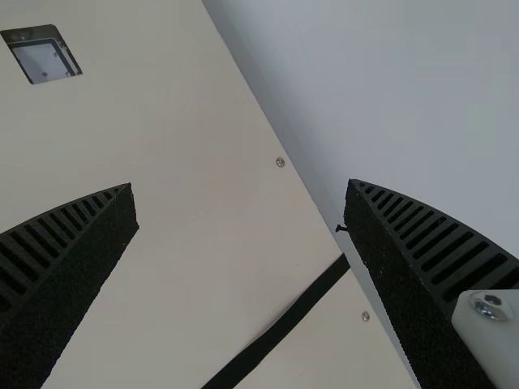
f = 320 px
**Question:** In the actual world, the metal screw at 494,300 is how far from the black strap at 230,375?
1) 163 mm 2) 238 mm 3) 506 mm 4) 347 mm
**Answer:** 4) 347 mm

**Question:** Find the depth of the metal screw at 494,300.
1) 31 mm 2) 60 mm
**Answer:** 2) 60 mm

